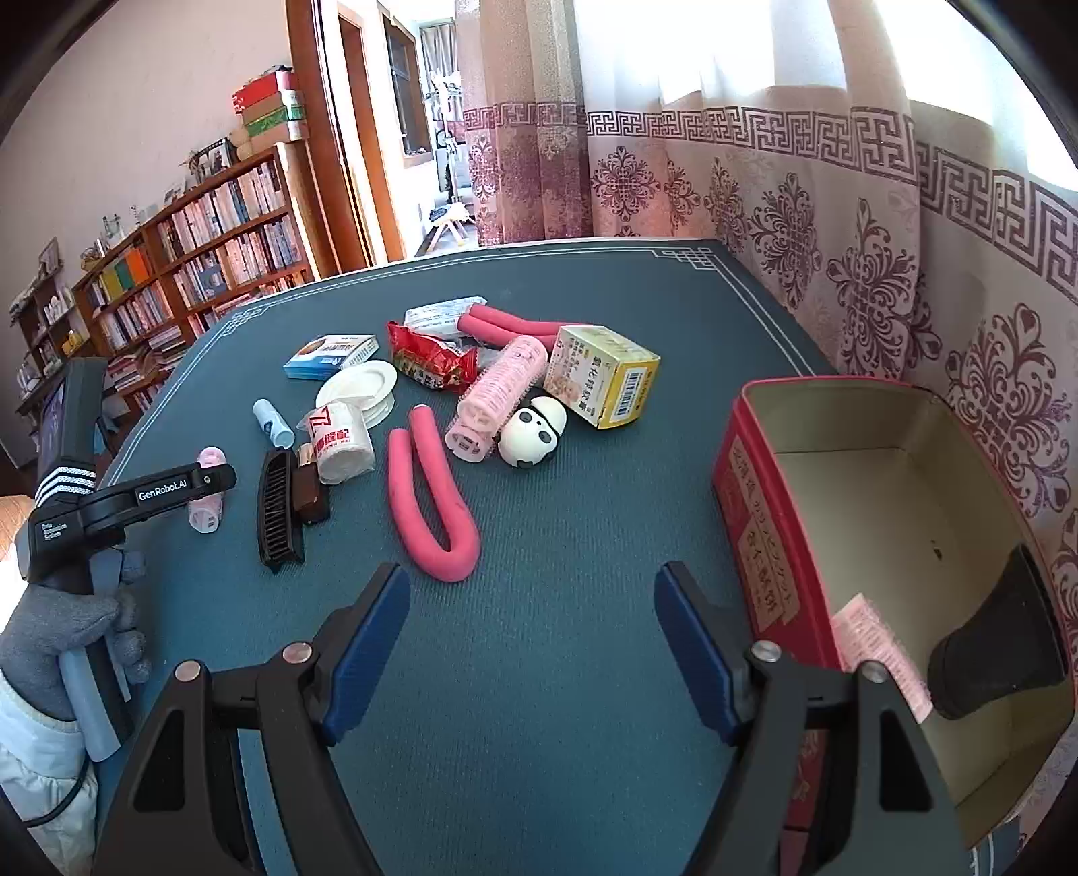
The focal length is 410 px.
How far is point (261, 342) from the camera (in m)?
0.423
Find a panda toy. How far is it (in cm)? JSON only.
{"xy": [533, 430], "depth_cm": 23.0}
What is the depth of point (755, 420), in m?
0.164
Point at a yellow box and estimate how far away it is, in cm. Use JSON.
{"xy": [600, 375], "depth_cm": 22.7}
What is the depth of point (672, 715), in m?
0.141
